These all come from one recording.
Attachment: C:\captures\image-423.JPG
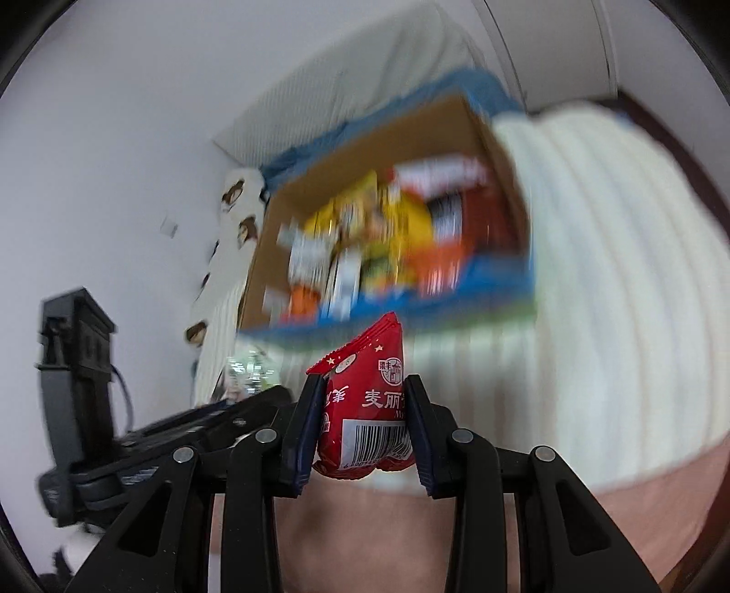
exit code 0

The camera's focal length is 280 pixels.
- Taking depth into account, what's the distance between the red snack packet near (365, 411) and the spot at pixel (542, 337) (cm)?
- Around 20.7 centimeters, point to point.
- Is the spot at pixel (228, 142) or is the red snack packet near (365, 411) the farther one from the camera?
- The spot at pixel (228, 142) is further.
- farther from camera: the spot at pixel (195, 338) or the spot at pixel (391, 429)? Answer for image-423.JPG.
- I'd go with the spot at pixel (195, 338).
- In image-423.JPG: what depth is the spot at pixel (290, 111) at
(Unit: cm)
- Looks like 130.1 centimeters.
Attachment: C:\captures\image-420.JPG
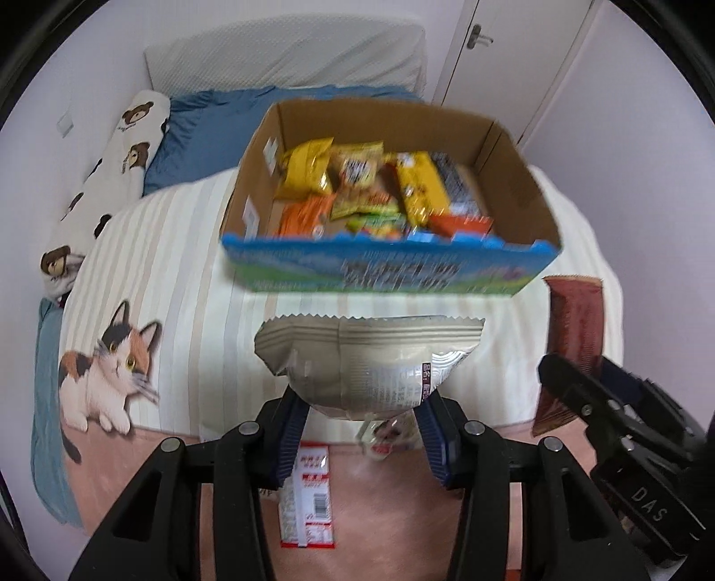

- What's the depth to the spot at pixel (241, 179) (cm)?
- 26.3 centimeters from the camera.
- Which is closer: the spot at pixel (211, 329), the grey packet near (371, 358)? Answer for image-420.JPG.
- The grey packet near (371, 358) is closer to the camera.
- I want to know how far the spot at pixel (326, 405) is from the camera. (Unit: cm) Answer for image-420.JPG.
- It's 9.5 centimeters away.
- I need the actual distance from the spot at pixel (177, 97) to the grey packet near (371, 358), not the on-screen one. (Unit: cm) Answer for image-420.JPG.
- Somewhere around 176.0 centimeters.
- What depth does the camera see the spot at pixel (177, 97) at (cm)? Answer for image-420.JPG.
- It's 96.5 centimeters away.
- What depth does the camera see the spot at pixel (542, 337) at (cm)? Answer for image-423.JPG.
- Close to 22.1 centimeters.
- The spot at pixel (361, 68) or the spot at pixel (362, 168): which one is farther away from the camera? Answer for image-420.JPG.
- That would be the spot at pixel (361, 68).
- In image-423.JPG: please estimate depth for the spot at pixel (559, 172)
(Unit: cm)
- About 24.3 centimeters from the camera.
